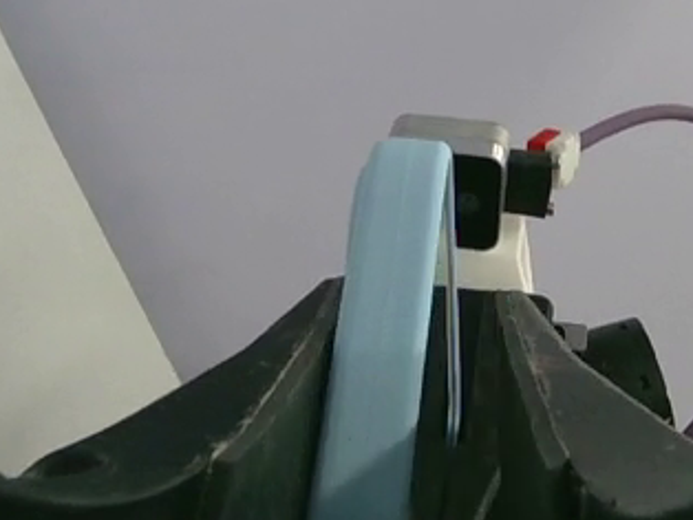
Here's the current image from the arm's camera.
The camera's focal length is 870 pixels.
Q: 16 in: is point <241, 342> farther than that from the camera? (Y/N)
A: Y
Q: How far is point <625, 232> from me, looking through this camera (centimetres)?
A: It's 80.0 cm away.
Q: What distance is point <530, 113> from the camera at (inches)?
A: 30.4 in.
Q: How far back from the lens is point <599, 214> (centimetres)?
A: It's roughly 79.7 cm from the lens.
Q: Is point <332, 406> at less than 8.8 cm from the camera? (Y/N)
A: N
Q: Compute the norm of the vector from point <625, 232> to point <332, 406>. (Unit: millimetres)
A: Looks like 739 mm.
